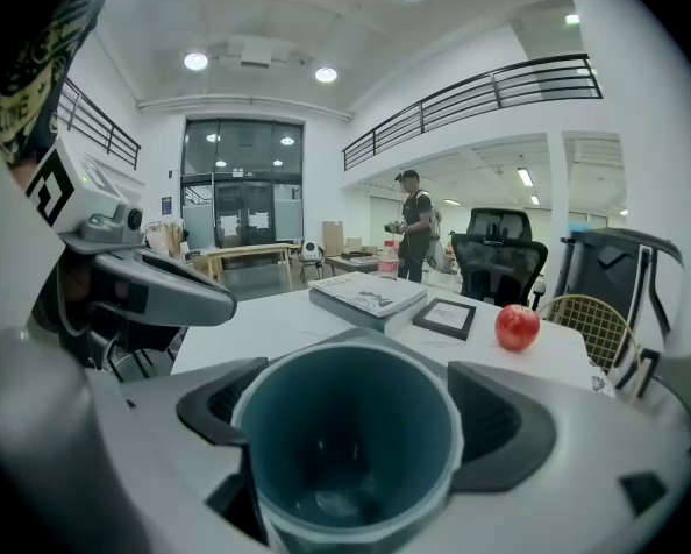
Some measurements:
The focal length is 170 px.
From the viewpoint of this photo, the spot at 378,244 is 6.62 meters away.
In camera coordinates, the spot at 323,207 has a depth of 5.32 meters.
Comparing the spot at 357,286 and the spot at 377,298, the smaller distance from the camera belongs to the spot at 377,298.
The spot at 265,282 appears at a camera distance of 3.48 meters.
Looking at the spot at 422,329 and the spot at 278,192, what sits nearer the lens is the spot at 422,329.
